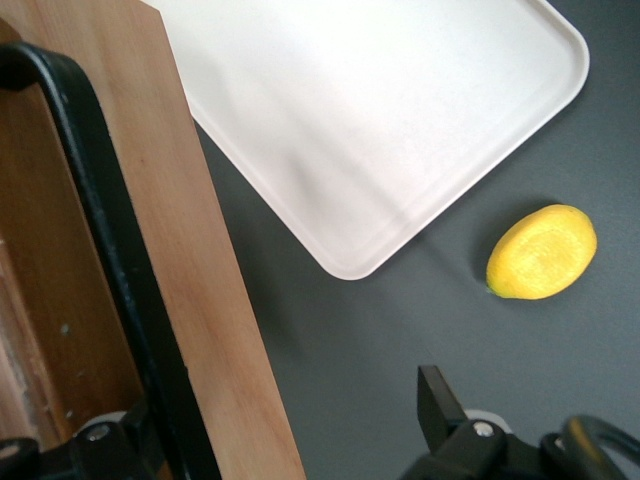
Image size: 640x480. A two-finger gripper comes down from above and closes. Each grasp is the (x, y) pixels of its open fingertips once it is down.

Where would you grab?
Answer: [[504, 204], [560, 297]]

